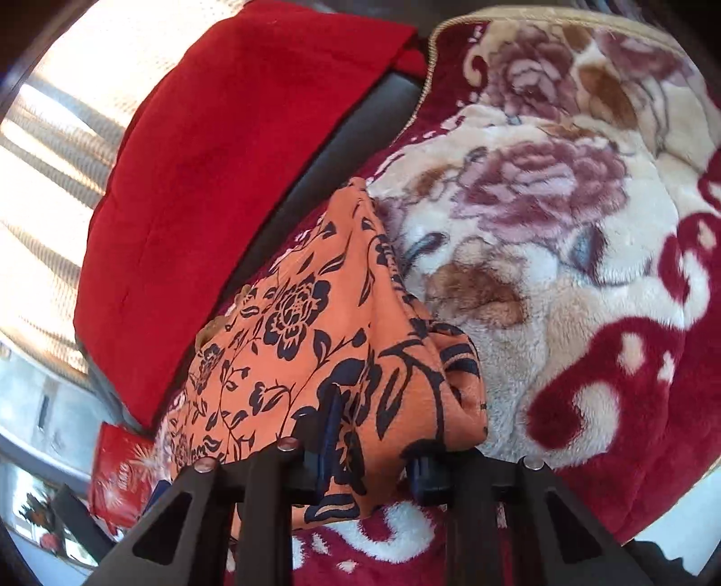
1. What's the camera depth reading for the surface at (x=557, y=449)?
3.9 inches.
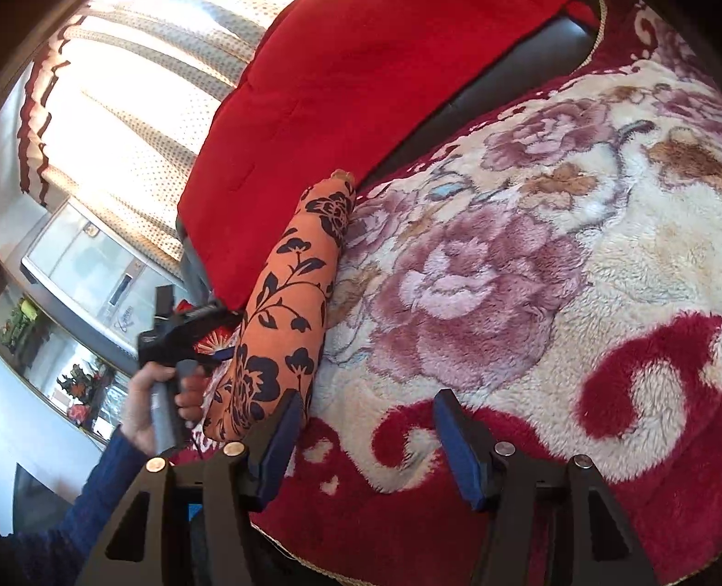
2. What's the camera depth reading for the surface at (x=405, y=307)?
7.3 inches.
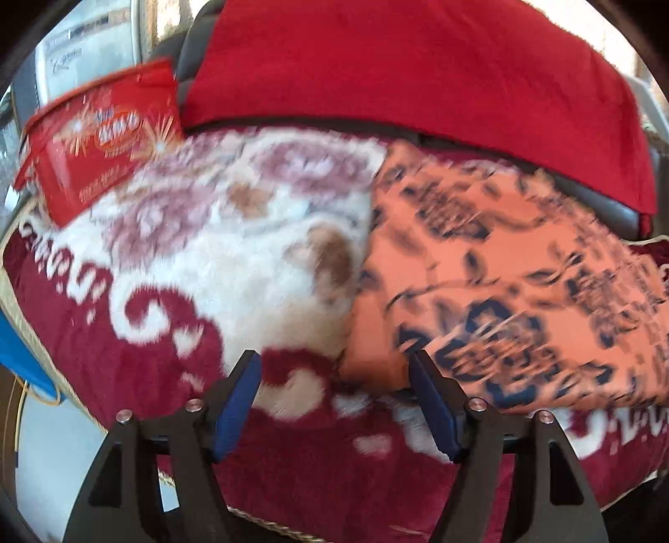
3. What's the camera depth reading for the surface at (x=281, y=112)?
14.7 inches.
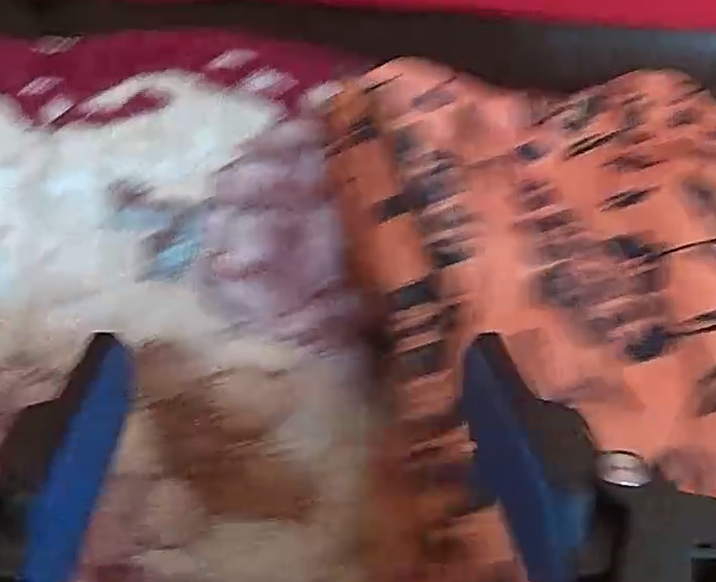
4. What's the camera depth reading for the surface at (x=150, y=534)?
6.1 inches.
